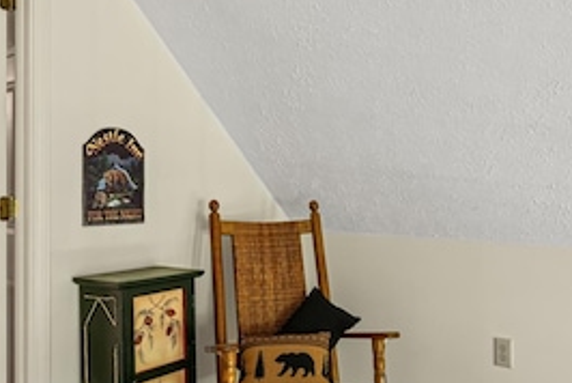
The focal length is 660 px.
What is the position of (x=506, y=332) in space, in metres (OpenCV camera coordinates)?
(0.93, 0.59, 2.67)

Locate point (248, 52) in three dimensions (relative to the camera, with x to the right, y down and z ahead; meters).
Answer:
(-0.13, -0.53, 2.63)

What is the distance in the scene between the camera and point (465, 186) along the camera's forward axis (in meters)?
2.52

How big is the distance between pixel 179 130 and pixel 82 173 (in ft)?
1.66

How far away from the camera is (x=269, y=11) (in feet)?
7.80

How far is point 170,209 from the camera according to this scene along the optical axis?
2.93m

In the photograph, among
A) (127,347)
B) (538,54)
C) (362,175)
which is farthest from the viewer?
(362,175)

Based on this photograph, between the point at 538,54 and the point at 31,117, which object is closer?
the point at 538,54

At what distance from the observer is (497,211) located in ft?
8.32

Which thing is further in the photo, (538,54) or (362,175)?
(362,175)

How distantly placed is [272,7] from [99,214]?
101 cm

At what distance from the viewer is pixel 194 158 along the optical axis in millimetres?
3020

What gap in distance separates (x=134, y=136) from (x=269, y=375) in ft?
3.56

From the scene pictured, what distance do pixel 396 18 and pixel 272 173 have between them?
1.30 meters

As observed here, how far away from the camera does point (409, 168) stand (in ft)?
8.58

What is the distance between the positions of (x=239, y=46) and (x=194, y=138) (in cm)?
56

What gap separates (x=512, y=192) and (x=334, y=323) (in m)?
0.89

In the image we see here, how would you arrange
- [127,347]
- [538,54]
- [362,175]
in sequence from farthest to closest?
[362,175]
[127,347]
[538,54]

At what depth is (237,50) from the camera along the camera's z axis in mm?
2653

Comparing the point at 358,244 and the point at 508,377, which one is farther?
the point at 358,244

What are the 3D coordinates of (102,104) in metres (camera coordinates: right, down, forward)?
(-0.68, -0.33, 2.66)

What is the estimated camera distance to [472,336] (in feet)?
9.14

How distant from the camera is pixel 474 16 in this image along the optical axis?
1907mm
